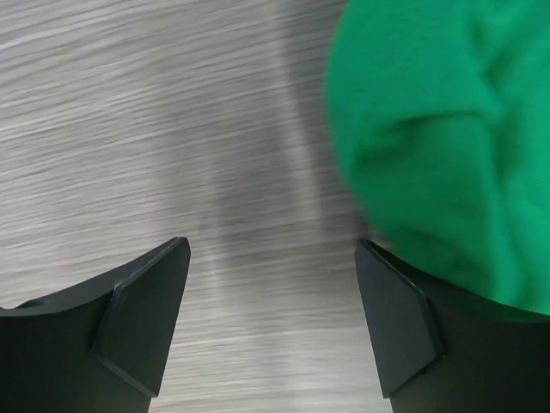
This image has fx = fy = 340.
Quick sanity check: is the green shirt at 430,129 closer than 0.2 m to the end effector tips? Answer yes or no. yes
